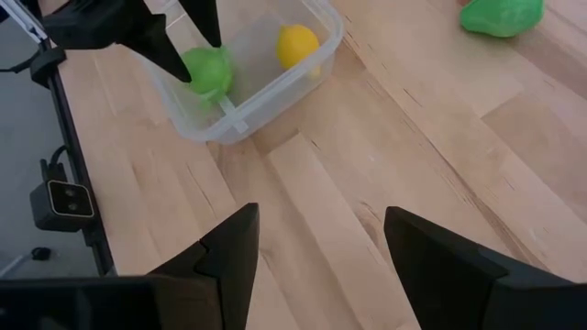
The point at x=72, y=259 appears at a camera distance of 138.3 centimetres.
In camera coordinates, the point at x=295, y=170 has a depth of 29.4 centimetres.
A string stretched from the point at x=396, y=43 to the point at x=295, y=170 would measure 16.6 centimetres.
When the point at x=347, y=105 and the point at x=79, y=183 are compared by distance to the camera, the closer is the point at x=347, y=105.
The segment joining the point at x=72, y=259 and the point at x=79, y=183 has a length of 134.1 centimetres.
